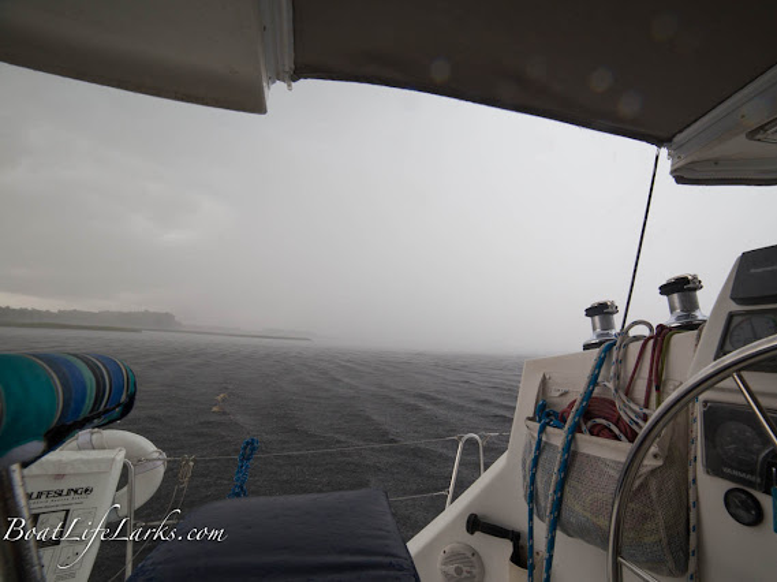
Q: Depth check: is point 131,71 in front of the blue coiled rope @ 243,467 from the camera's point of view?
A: yes
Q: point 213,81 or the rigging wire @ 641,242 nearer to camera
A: point 213,81
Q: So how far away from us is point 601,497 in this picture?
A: approximately 131 cm
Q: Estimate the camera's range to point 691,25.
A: approximately 141 cm
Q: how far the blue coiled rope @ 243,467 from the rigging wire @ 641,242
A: approximately 233 cm
